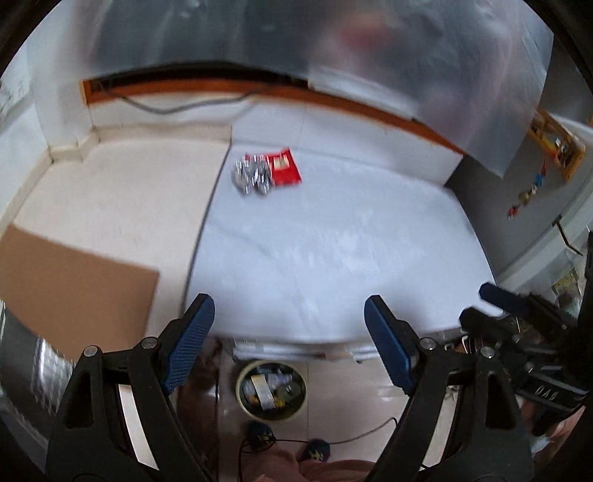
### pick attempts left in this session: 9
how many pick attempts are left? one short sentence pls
There are 9 pick attempts left.

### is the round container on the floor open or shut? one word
Open

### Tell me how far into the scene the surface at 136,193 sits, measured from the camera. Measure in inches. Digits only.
13.9

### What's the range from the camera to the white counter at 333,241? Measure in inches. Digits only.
14.9

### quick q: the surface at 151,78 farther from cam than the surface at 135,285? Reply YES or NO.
YES.

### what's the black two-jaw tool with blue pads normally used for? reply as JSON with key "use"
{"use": "grasping and picking up objects"}

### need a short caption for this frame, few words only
Gripper facing wrappers on a white surface

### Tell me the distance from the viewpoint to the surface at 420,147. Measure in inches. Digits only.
19.0

